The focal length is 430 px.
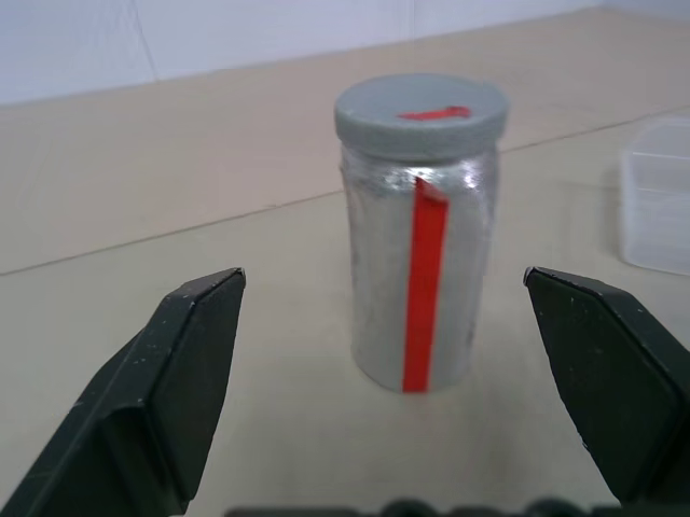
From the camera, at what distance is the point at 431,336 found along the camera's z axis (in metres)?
0.148

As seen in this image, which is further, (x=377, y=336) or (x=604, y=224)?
(x=604, y=224)

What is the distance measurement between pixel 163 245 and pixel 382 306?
172mm

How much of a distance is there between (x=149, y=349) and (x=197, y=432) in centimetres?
1.7

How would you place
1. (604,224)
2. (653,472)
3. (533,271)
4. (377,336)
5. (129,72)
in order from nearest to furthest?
(653,472) → (533,271) → (377,336) → (604,224) → (129,72)

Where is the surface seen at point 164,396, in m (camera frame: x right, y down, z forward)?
(-0.027, 0.020, 0.061)

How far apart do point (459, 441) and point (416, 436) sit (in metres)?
0.014

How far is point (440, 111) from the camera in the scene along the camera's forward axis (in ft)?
0.363

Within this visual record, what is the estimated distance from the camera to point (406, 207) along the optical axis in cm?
11.5

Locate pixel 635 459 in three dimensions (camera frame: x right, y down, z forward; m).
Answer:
(0.046, 0.031, 0.066)

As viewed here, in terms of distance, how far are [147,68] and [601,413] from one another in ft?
2.256

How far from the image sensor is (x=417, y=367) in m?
0.155

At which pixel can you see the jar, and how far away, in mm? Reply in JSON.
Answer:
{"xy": [419, 280], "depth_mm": 130}

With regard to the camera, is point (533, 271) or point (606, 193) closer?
point (533, 271)

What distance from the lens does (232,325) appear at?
3.60 inches

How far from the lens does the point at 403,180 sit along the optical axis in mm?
113

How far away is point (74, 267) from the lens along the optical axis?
0.807 ft

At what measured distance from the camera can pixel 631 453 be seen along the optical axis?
0.221 feet
